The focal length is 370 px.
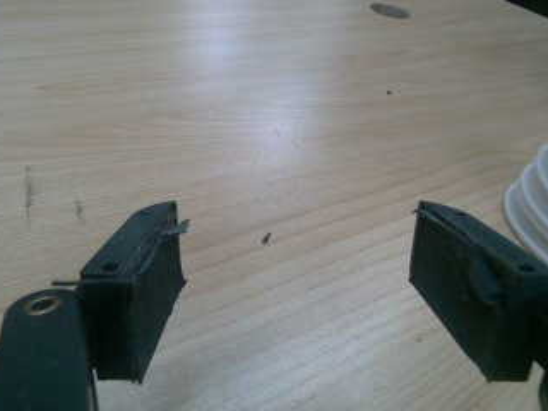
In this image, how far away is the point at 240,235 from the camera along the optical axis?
0.572ft

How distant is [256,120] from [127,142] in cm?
8.3

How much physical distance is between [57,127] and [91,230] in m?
0.09

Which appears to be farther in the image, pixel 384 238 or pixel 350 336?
pixel 384 238

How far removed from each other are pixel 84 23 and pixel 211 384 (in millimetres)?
323

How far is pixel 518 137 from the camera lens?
27.9 centimetres

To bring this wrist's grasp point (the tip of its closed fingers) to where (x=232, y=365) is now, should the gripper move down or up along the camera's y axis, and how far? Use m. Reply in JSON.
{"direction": "down", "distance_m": 0.050}

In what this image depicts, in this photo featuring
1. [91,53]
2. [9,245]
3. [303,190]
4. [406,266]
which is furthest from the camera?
[91,53]

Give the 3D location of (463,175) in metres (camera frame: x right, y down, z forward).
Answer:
(0.117, -0.019, 0.235)

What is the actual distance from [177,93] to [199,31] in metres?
0.11

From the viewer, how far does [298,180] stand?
20.8 cm

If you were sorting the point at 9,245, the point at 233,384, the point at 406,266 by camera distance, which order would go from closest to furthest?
the point at 233,384
the point at 9,245
the point at 406,266

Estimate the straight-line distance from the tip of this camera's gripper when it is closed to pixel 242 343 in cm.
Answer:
5.3

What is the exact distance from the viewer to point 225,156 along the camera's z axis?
214 millimetres

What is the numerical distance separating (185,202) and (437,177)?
0.15m

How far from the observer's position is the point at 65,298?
0.07 meters

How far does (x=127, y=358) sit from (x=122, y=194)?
126mm

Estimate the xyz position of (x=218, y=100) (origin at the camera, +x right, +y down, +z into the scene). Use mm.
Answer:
(-39, -73, 257)

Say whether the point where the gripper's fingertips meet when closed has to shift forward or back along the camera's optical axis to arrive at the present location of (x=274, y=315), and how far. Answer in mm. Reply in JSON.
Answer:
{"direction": "forward", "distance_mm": 34}

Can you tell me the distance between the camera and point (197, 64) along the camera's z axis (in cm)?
28.8

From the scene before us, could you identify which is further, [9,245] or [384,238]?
[384,238]

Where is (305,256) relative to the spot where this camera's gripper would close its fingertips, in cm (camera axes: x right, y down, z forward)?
(1.0, 1.6, 5.8)

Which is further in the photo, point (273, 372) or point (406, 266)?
point (406, 266)

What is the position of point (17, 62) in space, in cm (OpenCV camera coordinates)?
(-18.2, -10.2, 25.4)

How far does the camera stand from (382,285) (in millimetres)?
167

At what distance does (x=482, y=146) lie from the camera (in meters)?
0.26

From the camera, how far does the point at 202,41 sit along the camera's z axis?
32.0cm
